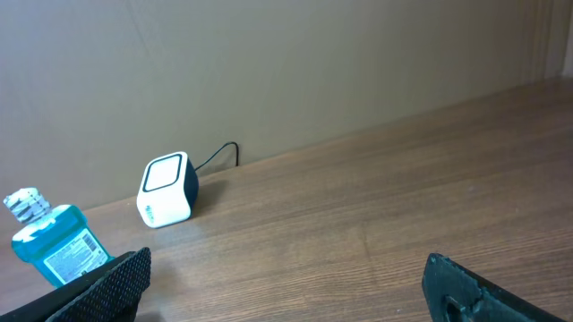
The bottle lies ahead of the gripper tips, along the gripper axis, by 20 centimetres.
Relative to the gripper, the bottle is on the left.
